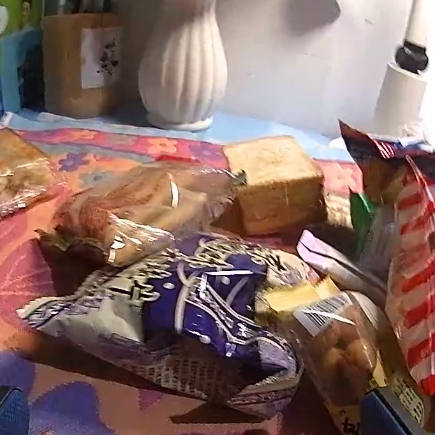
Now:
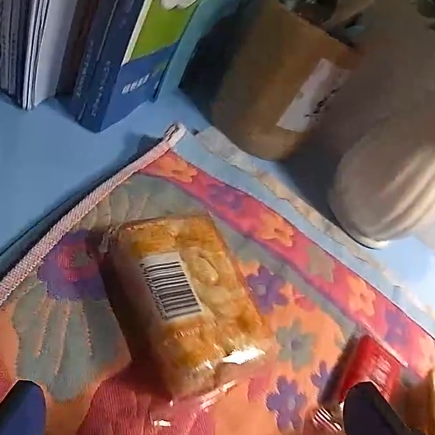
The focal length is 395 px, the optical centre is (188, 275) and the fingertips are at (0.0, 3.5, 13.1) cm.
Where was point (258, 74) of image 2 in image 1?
[55, 64]
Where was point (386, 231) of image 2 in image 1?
[198, 113]
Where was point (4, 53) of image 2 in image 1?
out of view
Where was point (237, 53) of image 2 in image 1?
[43, 62]
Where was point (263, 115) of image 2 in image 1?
[71, 87]
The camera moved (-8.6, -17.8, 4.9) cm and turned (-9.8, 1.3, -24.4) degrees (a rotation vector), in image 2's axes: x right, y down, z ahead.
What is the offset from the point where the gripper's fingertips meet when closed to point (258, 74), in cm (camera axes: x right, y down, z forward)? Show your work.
Match in image 1: (55, 64)
Lens distortion: too large to triangulate
Depth by eye ≈ 27.2 cm
Right of the camera ≈ 5.3 cm
Down from the camera ≈ -15.5 cm
From the fingertips = (right, down, depth) - fingertips = (5.3, -15.5, 27.2) - (0.0, 3.5, 13.1) = (5.3, -19.0, 14.1) cm
Between the fingers? no
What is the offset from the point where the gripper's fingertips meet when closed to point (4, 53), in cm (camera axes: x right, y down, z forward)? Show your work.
Match in image 1: out of view, so can't triangulate
Depth by eye ≈ 21.8 cm
Right of the camera ≈ -12.7 cm
Down from the camera ≈ -15.3 cm
From the fingertips = (right, down, depth) - fingertips = (-12.7, -15.3, 21.8) - (0.0, 3.5, 13.1) = (-12.7, -18.8, 8.7) cm
Between the fingers? no
